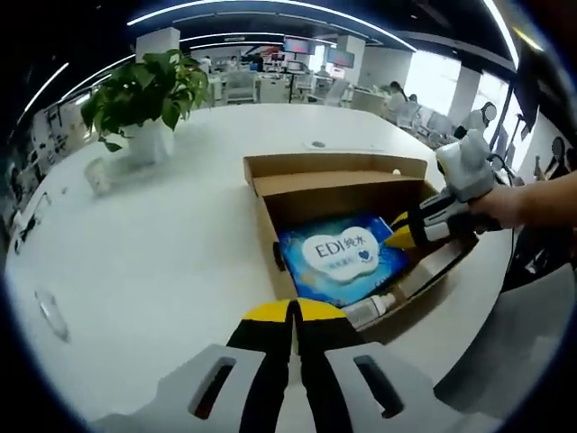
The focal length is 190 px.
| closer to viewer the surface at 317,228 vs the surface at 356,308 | the surface at 356,308 |
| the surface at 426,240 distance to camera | 8.1 in |
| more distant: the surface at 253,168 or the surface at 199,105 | the surface at 199,105 |
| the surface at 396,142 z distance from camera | 27.2 in |
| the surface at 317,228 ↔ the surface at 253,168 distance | 6.6 in |
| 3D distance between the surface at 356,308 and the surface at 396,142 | 29.6 in |
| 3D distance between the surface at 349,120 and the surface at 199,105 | 26.9 in |
